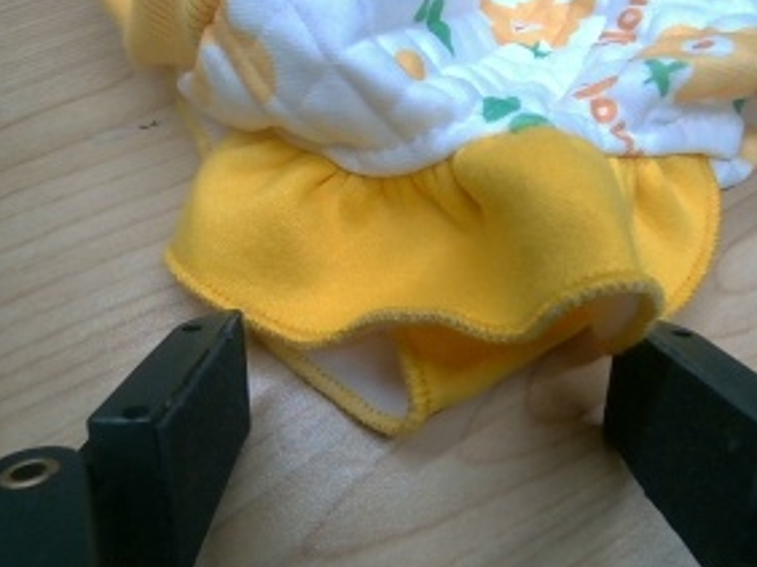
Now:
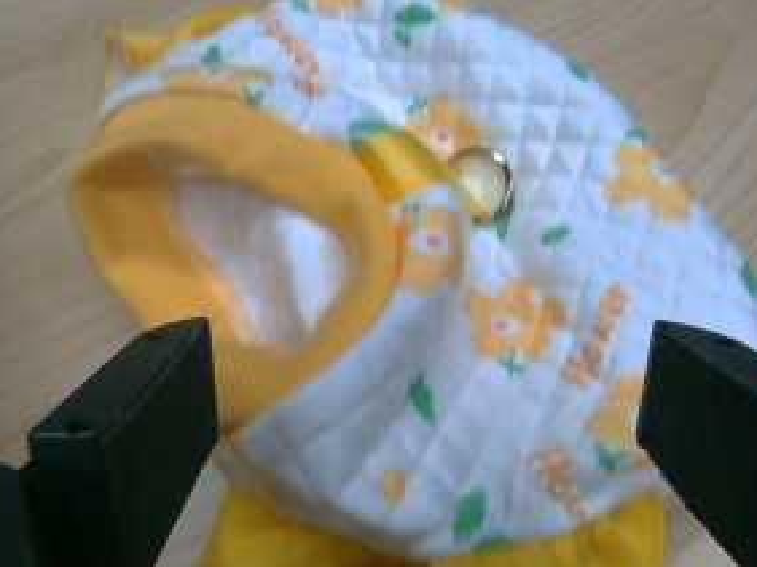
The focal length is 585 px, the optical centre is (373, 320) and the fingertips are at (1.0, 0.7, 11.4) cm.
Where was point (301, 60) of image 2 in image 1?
out of view
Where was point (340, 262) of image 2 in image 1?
out of view
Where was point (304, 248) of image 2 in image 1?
out of view
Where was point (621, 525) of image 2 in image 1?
[669, 180]
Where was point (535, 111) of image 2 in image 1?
out of view
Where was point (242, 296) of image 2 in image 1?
out of view
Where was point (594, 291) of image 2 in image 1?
out of view
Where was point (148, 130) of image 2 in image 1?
out of view
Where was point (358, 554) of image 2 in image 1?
[365, 186]
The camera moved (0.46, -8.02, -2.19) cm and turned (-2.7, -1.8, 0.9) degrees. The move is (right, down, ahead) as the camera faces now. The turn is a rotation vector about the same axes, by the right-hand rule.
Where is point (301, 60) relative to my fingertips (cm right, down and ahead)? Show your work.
Match in image 1: out of view, so can't triangulate
Depth by eye ≈ 17.2 cm
Right of the camera = (x - centre x) × depth / focal length = (301 - 373) × 17.2 / 585 = -2.1 cm
Down from the camera = (y - centre y) × depth / focal length = (60 - 320) × 17.2 / 585 = -7.6 cm
Offset = (right, down, depth) - fingertips = (-2.1, -7.6, 17.2) - (1.0, 0.7, 11.4) = (-3.1, -8.3, 5.8) cm
Between the fingers? no
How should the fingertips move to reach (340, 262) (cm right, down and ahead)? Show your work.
Match in image 1: out of view, so can't triangulate
Depth by eye ≈ 14.3 cm
Right of the camera = (x - centre x) × depth / focal length = (340 - 373) × 14.3 / 585 = -0.8 cm
Down from the camera = (y - centre y) × depth / focal length = (262 - 320) × 14.3 / 585 = -1.4 cm
Offset = (right, down, depth) - fingertips = (-0.8, -1.4, 14.3) - (1.0, 0.7, 11.4) = (-1.8, -2.1, 2.9) cm
Between the fingers? no
